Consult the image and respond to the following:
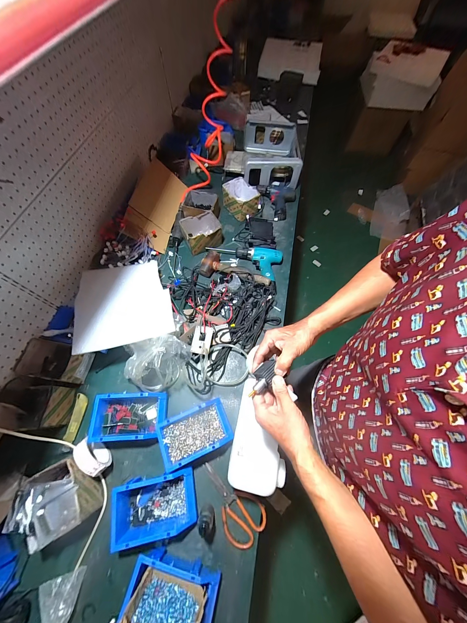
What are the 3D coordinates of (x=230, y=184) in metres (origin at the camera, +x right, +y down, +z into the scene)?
(-0.012, -0.556, 0.942)

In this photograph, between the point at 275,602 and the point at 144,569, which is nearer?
the point at 144,569

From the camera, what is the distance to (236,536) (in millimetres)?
537

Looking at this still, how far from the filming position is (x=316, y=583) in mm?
1021

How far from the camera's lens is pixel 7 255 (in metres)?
0.53

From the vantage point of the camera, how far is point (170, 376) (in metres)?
0.67

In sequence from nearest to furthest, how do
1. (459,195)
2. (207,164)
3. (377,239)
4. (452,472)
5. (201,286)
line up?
(452,472)
(201,286)
(207,164)
(459,195)
(377,239)

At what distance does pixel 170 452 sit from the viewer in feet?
1.84

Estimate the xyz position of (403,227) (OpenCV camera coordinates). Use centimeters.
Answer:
(153.7, -75.8, 193.6)

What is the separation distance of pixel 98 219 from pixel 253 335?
701 mm

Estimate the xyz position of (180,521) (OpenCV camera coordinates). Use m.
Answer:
(-0.135, 0.530, 0.541)

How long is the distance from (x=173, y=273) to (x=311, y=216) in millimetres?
1673

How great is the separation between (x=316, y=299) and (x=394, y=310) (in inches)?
59.06

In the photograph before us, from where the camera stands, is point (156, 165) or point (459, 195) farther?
point (459, 195)

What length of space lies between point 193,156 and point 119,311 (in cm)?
73.7

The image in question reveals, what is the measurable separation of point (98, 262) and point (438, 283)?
3.001 ft

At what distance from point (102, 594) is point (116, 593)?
0.103 feet

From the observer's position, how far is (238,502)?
0.57m

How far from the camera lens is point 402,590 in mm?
230

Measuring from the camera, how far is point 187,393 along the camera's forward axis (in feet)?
2.20

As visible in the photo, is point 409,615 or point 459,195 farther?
point 459,195

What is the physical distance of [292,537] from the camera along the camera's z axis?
1.08m

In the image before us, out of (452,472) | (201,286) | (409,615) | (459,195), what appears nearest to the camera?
(452,472)
